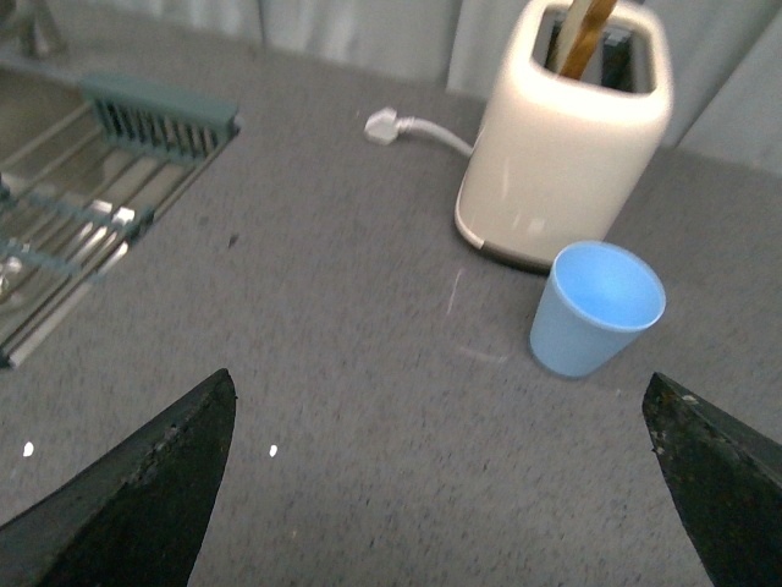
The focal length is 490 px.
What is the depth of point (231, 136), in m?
0.562
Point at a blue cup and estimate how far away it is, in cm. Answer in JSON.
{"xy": [604, 296], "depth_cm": 37.8}
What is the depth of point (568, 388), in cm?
37.7
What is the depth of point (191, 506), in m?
0.083
